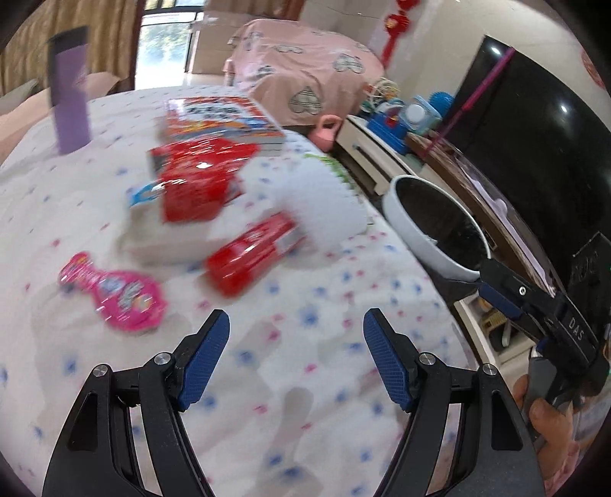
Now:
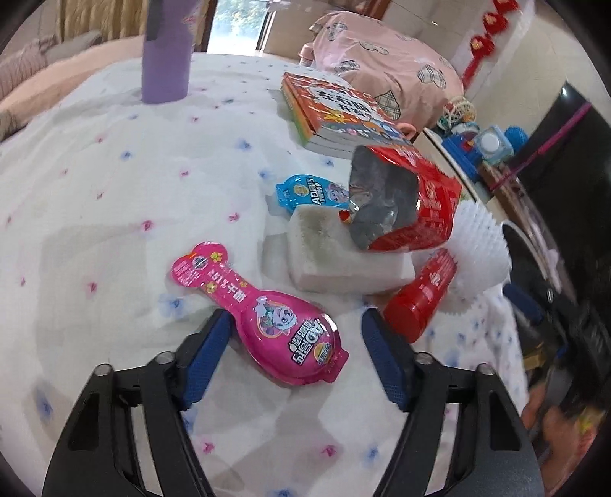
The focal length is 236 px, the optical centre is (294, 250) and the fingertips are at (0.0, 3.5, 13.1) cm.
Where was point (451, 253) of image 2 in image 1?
[285, 213]
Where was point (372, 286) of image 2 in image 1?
[192, 252]
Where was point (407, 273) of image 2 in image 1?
[217, 236]
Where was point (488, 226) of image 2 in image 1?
[325, 182]
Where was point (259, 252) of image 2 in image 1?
[115, 247]
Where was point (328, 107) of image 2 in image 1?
[192, 120]
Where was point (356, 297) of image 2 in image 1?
[189, 264]
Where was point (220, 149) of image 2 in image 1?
[104, 179]
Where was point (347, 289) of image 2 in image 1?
[171, 257]
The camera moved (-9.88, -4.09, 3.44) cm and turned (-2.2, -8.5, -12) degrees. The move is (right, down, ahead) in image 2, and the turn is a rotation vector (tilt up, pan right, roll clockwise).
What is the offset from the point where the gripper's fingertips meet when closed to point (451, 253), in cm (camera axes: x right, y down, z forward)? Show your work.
Same point in image 1: (285, 213)
Lens distortion: too large to triangulate
Depth ≈ 16.2 cm
Right of the camera ≈ 12.8 cm
Down from the camera ≈ 0.2 cm
From the fingertips = (right, down, depth) - fingertips = (12.8, 0.2, 16.2) - (0.0, 3.5, 13.1) = (12.8, -3.3, 3.1) cm
Between the fingers? no
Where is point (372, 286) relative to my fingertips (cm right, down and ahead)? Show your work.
Same point in image 1: (192, 252)
Lens distortion: too large to triangulate
Depth ≈ 13.8 cm
Right of the camera ≈ 4.8 cm
Down from the camera ≈ 2.2 cm
From the fingertips = (right, down, depth) - fingertips = (4.8, 2.2, 13.8) - (0.0, 3.5, 13.1) = (4.8, -1.3, 0.7) cm
Between the fingers? maybe
